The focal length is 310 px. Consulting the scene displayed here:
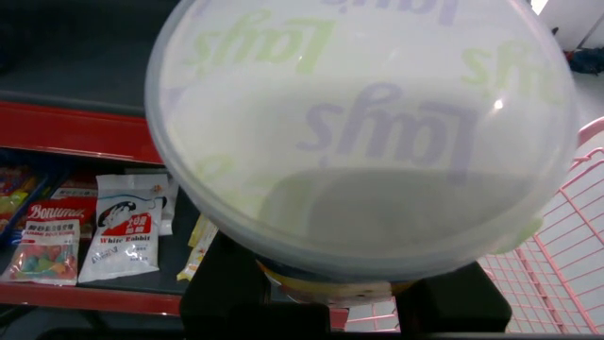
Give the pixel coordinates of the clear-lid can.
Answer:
(363, 132)

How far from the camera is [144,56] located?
0.34m

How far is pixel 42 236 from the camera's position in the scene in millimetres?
584

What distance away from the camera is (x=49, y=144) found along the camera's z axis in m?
0.26

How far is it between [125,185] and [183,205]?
0.407ft

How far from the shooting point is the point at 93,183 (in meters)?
0.67

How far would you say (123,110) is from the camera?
262mm

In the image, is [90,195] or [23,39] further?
[90,195]

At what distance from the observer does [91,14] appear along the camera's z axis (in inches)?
14.92

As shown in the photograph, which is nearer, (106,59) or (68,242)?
(106,59)

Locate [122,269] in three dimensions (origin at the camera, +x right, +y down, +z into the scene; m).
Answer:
(-0.327, 0.182, 0.572)

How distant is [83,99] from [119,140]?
0.162 feet

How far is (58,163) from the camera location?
2.308ft

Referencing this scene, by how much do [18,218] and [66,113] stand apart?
0.53 meters

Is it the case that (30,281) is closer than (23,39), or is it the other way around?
(23,39)

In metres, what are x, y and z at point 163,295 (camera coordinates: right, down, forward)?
(-0.247, 0.227, 0.567)

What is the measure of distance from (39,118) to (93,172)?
52.1 cm

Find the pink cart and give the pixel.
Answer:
[566,255]

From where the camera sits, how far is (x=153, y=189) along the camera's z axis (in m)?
0.66
